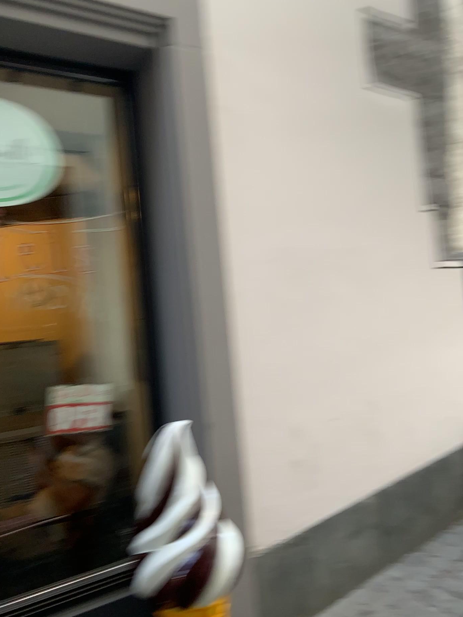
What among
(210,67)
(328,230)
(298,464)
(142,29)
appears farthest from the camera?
(328,230)

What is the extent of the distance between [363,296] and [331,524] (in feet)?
3.14

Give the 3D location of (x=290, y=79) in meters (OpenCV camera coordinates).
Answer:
(0.24, -0.93, 2.17)

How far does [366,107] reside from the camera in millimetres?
2418

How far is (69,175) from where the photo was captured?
3.68m

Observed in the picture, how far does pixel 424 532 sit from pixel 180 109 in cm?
209

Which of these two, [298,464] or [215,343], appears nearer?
[215,343]

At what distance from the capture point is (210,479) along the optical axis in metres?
1.85

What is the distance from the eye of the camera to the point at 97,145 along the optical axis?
2703 mm

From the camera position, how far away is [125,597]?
184cm

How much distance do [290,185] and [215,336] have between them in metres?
0.71

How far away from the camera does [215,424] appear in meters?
1.87

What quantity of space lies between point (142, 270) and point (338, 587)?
146cm

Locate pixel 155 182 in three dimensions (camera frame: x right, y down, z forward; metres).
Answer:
(-0.27, -0.44, 1.87)

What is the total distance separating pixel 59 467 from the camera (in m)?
3.02

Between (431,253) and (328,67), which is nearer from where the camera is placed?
(328,67)

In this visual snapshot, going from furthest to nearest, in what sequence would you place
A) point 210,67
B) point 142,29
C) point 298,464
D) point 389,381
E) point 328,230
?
point 389,381
point 328,230
point 298,464
point 210,67
point 142,29

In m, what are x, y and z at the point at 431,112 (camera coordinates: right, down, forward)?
(1.02, -0.99, 2.71)

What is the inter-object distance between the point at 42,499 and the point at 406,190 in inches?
97.4

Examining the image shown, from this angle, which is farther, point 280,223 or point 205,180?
point 280,223

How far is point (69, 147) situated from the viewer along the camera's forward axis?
2.84 metres

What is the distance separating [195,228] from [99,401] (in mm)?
713

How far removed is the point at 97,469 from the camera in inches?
117
